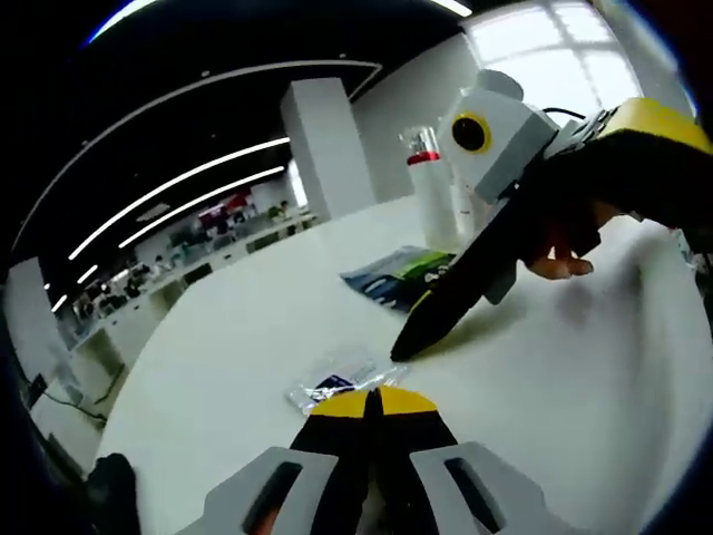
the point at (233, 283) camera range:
0.500 m
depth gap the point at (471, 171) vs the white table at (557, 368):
0.048 m
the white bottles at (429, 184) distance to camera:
0.274 m
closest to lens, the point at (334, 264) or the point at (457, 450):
The point at (457, 450)
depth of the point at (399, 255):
0.320 m
